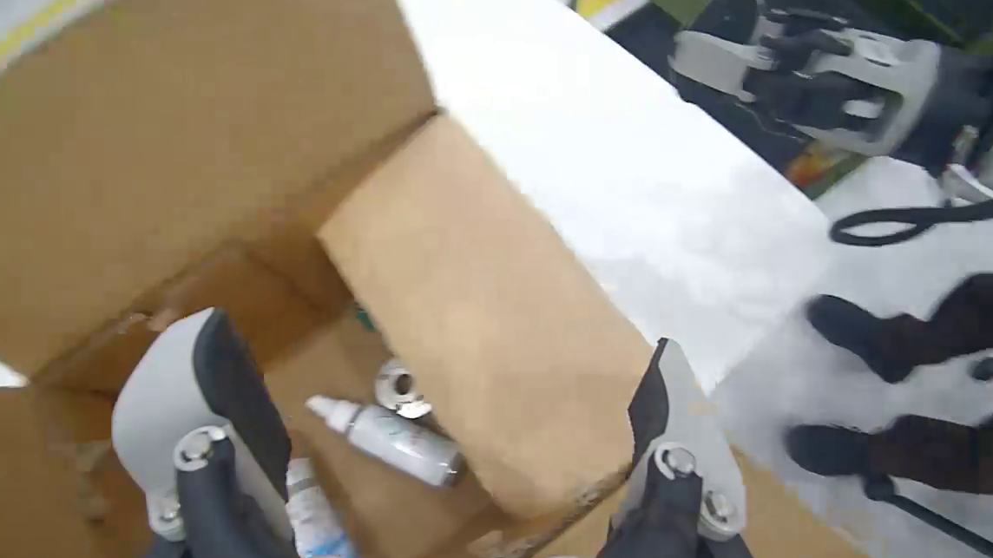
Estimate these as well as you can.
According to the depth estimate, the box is 21.1 centimeters from the camera.
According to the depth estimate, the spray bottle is 33.2 centimeters from the camera.
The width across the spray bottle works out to 3.8 centimeters.
